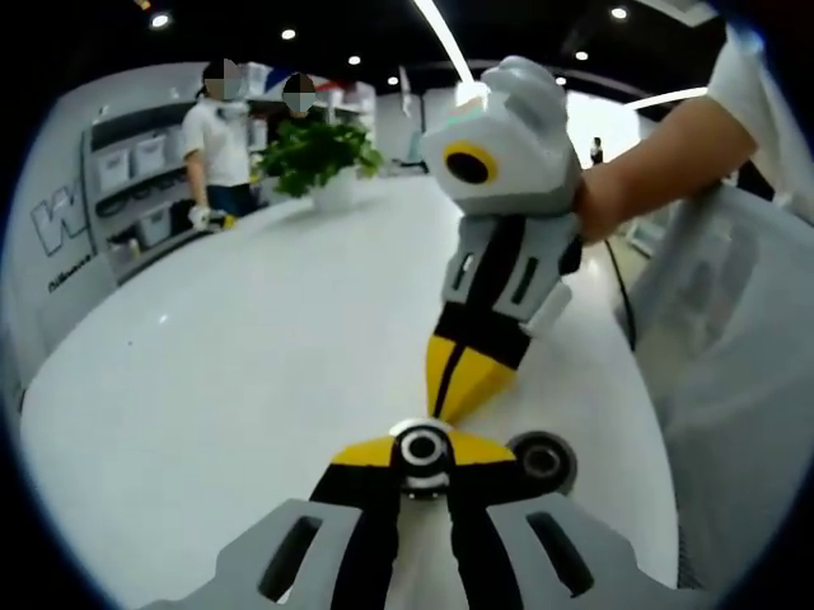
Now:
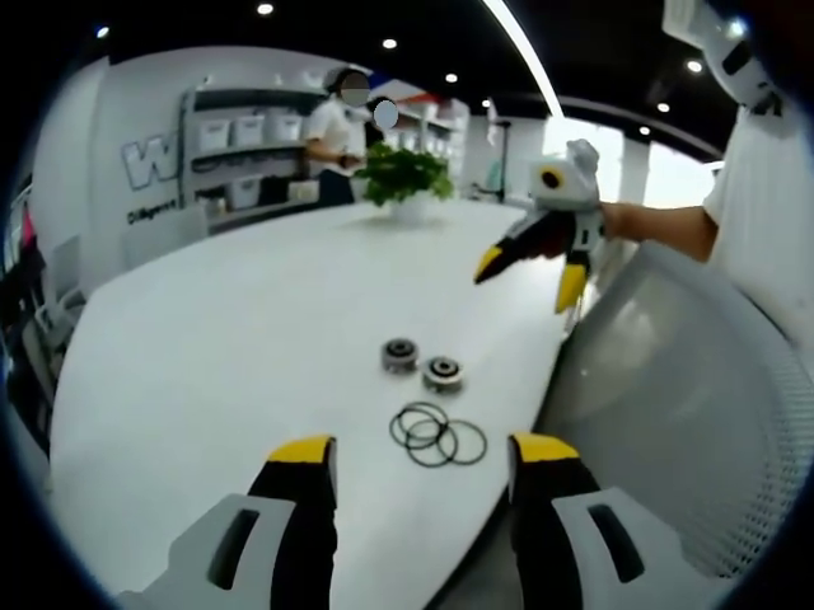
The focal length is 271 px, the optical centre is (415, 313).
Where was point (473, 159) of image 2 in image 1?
[387, 137]
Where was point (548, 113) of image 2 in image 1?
[458, 80]
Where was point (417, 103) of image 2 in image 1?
[322, 91]
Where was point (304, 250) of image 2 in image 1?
[213, 275]
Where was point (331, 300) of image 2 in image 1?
[255, 352]
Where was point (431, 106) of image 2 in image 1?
[336, 92]
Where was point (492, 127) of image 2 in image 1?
[407, 97]
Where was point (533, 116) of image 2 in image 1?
[442, 85]
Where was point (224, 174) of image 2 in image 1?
[132, 212]
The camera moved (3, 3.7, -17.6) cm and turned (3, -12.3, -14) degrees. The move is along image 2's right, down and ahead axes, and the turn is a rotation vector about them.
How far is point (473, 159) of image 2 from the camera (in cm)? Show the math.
In image 1: (387, 137)
Lens distortion: too large to triangulate
Estimated depth ≈ 441.5 cm
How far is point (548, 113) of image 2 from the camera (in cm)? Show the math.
In image 1: (458, 80)
Lens distortion: too large to triangulate
Estimated depth ≈ 355.6 cm
